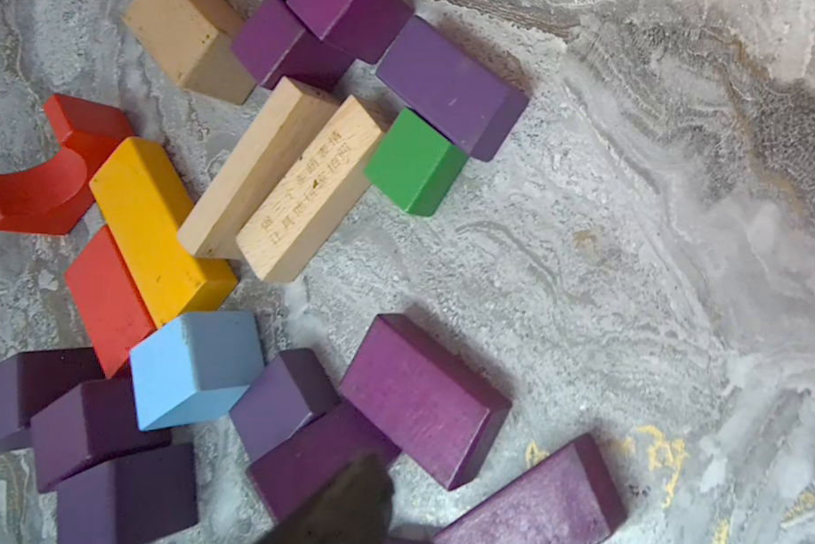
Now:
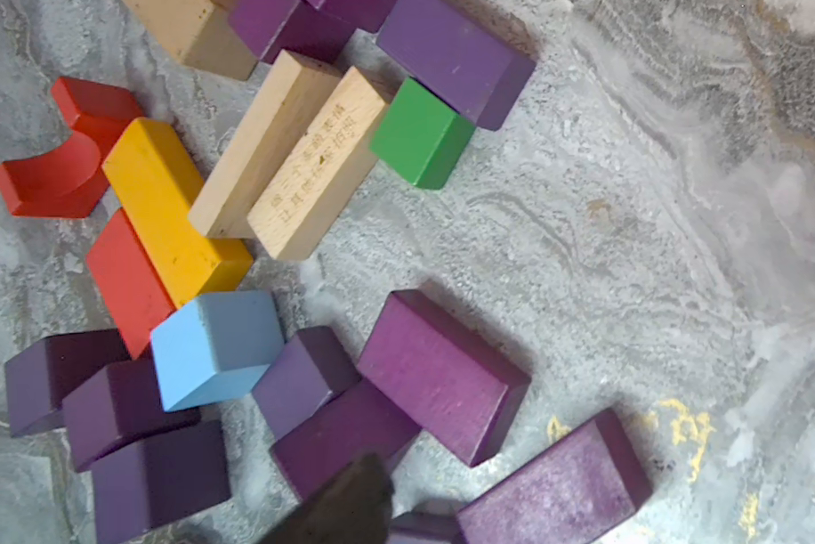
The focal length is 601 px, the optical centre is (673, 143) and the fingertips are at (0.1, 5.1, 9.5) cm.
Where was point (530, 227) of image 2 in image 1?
[517, 255]
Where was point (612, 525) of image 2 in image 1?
out of view
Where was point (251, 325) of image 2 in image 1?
[232, 345]
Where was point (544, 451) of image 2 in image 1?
[522, 475]
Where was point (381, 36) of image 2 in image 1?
[380, 67]
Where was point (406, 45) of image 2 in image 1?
[405, 77]
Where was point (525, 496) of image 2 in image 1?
[502, 519]
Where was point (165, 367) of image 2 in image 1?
[142, 385]
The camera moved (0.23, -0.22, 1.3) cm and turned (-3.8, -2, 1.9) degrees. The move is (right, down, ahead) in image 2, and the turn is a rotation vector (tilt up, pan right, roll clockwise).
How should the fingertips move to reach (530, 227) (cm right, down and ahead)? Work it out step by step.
Match in image 1: (517, 255)
Lens distortion: small
Corrected for the turn = (517, 255) rotated by (3.8, 2, -1.9) degrees = (544, 218)
Shift in x = 544 - 530 = 14 px
Pixels from centre = 544 - 673 = -129 px
Depth = (focal length · move right - pixels from centre · move ahead) / shift = (601 · 0.23 - (-129) · 1.3) / 14 = (138.23 - (-167.7)) / 14 = 305.93 / 14 = 21.9 cm
Right of the camera ≈ -5.2 cm
Down from the camera ≈ 2.9 cm
Offset = (right, down, depth) - fingertips = (-5.2, 2.9, 21.9) - (0.1, 5.1, 9.5) = (-5.3, -2.2, 12.4) cm
Between the fingers? no
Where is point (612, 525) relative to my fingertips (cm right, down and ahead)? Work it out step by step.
Match in image 1: out of view, so can't triangulate
Estimated depth ≈ 18.0 cm
Right of the camera ≈ -1.8 cm
Down from the camera ≈ 10.7 cm
Offset = (right, down, depth) - fingertips = (-1.8, 10.7, 18.0) - (0.1, 5.1, 9.5) = (-1.9, 5.6, 8.5) cm
Between the fingers? no
